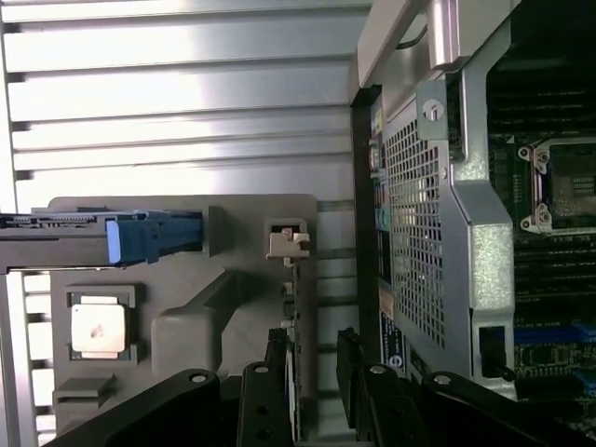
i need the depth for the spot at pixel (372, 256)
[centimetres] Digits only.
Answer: 28.8
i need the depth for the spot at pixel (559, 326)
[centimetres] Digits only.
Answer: 28.8
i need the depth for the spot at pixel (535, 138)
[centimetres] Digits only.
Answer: 28.3
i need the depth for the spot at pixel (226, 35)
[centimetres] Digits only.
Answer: 29.8
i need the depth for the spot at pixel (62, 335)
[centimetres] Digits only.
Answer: 29.9
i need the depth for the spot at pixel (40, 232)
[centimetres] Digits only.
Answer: 14.9
